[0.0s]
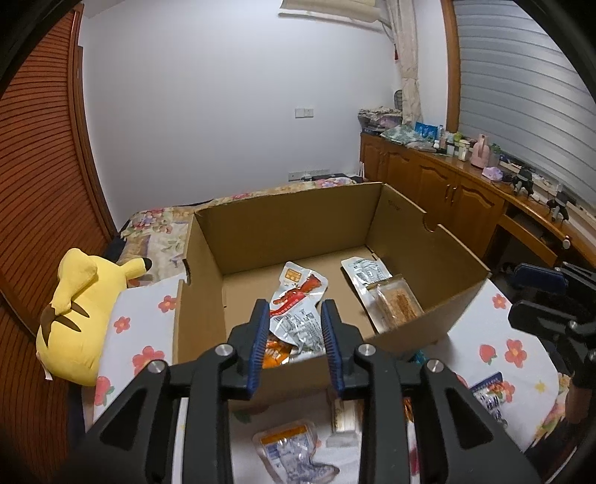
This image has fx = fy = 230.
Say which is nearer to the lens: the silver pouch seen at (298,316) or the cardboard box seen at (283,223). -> silver pouch
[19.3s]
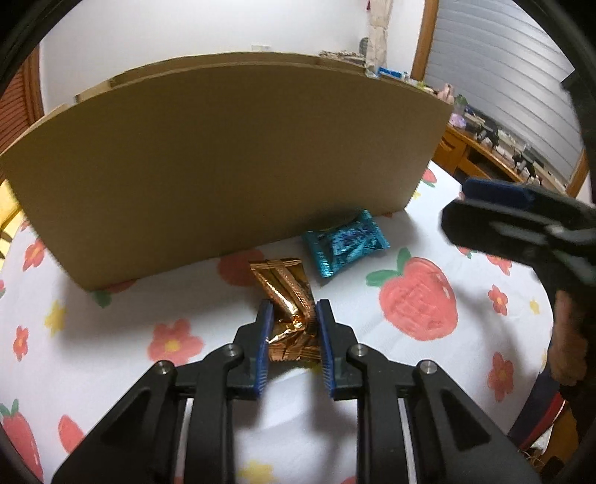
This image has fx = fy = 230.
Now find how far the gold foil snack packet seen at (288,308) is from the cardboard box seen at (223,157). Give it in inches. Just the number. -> 3.2
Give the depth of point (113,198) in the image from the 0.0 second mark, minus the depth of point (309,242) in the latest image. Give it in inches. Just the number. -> 56.4
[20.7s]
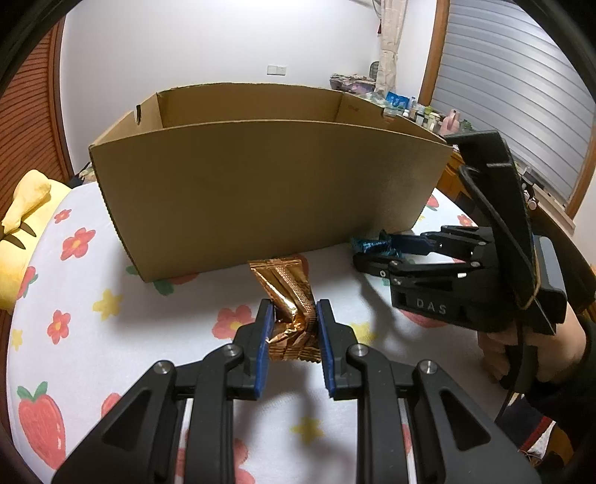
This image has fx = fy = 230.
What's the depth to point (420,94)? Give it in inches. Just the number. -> 54.4
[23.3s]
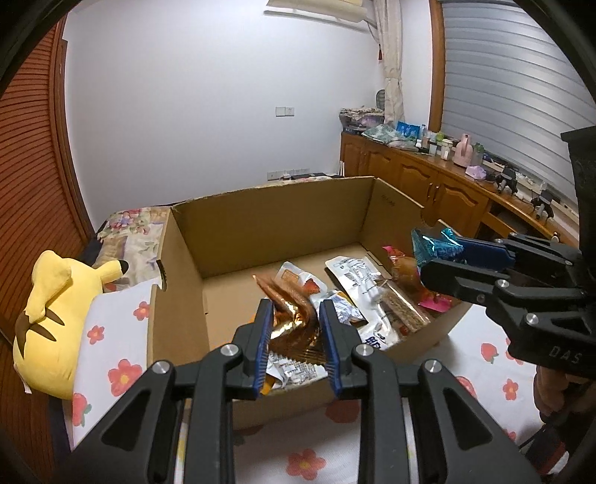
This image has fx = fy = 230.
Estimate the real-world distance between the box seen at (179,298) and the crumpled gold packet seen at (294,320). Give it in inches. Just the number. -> 5.5
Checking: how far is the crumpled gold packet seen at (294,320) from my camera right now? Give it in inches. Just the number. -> 4.2
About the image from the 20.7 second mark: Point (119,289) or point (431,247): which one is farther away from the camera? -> point (431,247)
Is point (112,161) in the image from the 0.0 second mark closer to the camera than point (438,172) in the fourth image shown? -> No.
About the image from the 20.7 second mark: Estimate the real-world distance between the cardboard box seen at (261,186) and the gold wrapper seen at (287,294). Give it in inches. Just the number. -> 2.7
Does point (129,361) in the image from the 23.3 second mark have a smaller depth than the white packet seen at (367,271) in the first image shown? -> Yes.
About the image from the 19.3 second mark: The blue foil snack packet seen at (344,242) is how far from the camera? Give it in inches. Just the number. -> 6.5
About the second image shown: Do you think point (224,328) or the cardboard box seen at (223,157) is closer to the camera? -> cardboard box seen at (223,157)
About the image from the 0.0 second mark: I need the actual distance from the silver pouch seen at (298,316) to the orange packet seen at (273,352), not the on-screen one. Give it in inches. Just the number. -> 2.1
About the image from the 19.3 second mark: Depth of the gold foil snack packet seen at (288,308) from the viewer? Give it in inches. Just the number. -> 4.4
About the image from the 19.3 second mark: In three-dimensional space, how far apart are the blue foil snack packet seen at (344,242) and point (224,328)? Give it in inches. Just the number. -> 4.0
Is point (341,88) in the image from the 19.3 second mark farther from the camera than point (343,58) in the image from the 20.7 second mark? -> No.
